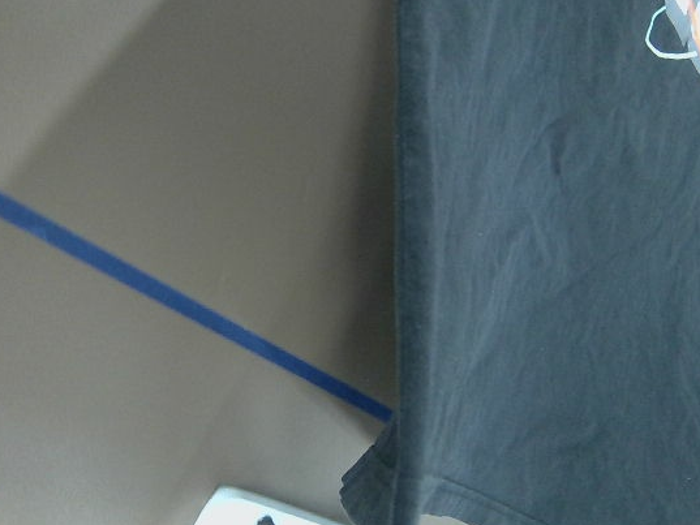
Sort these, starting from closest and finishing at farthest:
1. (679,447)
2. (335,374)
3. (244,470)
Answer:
(244,470) → (335,374) → (679,447)

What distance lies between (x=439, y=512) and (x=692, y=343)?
0.334 metres

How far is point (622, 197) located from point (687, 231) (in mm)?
117

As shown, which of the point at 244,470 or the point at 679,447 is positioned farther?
the point at 679,447

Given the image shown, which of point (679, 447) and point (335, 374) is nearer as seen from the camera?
point (335, 374)

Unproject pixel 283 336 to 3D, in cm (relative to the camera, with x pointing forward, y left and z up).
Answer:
(33.2, 3.6, -4.1)

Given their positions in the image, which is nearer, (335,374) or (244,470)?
(244,470)

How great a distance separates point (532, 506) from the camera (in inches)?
16.15

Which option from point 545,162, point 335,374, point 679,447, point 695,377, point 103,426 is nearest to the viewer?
point 103,426

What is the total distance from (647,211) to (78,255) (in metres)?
0.405

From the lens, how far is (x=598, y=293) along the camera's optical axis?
446mm

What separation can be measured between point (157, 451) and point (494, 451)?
0.667 feet

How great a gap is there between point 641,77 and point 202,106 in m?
0.335

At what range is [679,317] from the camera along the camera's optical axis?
1.701 ft

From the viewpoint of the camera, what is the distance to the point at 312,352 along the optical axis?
342 millimetres

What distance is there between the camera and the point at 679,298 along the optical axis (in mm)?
516

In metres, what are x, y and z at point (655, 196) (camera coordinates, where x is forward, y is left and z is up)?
(0.474, -0.240, 0.052)

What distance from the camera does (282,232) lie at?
0.317 m

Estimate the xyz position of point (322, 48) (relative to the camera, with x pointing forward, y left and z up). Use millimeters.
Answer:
(312, 14, 110)

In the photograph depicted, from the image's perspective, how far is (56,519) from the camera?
28.3 cm

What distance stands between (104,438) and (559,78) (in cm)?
34.1

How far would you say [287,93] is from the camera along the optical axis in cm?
30.8

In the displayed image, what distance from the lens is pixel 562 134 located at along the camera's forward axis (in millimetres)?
401
